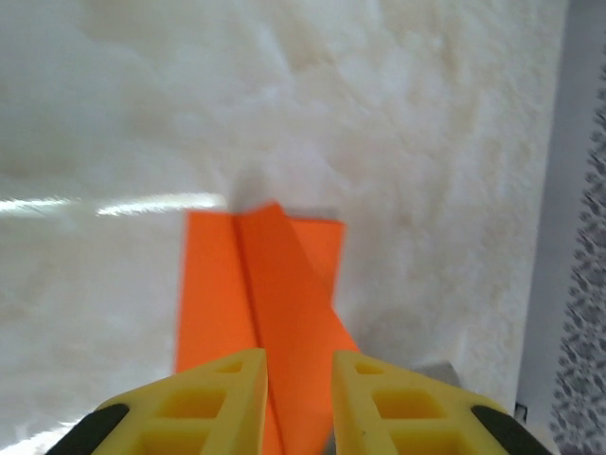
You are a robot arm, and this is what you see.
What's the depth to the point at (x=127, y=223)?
The depth is 13.4 cm.
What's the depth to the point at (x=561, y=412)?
The depth is 61.3 cm.
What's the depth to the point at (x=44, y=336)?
The depth is 12.0 cm.
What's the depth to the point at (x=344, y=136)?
The depth is 21.0 cm.
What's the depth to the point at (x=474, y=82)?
The depth is 32.1 cm.
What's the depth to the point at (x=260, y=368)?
The depth is 8.1 cm.
